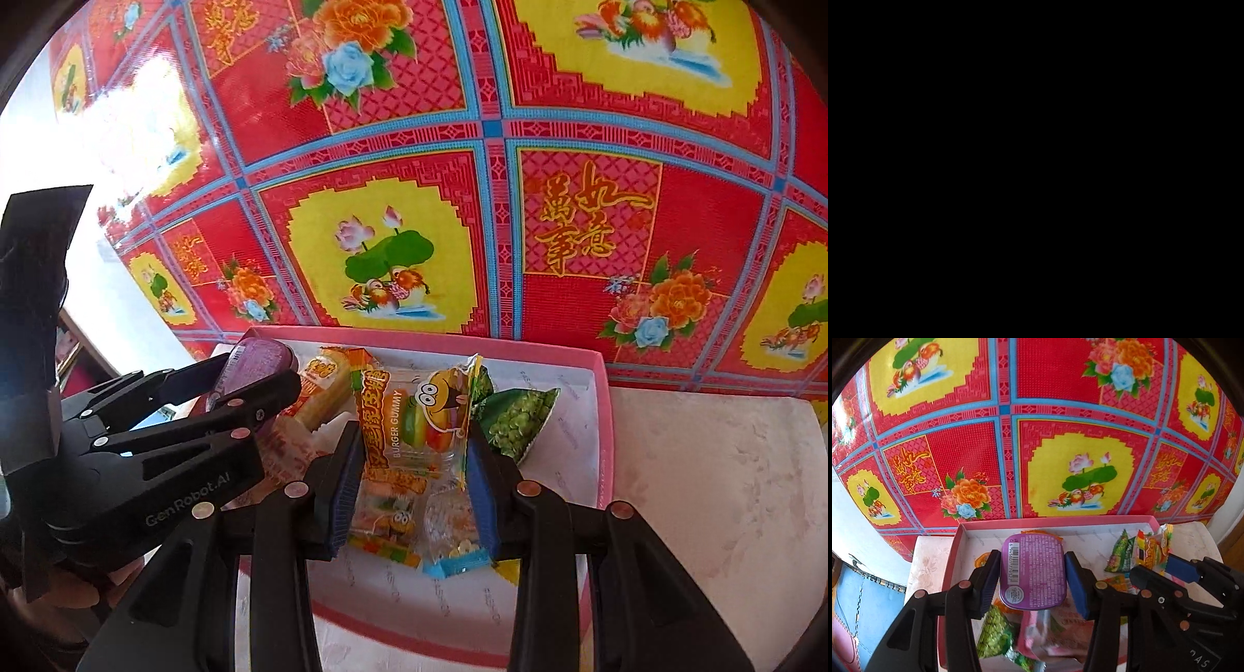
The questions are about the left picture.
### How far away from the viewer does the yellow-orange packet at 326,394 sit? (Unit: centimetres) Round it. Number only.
21

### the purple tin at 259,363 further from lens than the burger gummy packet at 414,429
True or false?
True

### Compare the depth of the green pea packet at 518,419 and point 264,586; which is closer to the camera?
point 264,586

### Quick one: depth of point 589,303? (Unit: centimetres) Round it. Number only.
15

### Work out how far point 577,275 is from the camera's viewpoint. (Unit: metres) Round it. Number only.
0.15

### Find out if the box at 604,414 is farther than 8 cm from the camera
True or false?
True

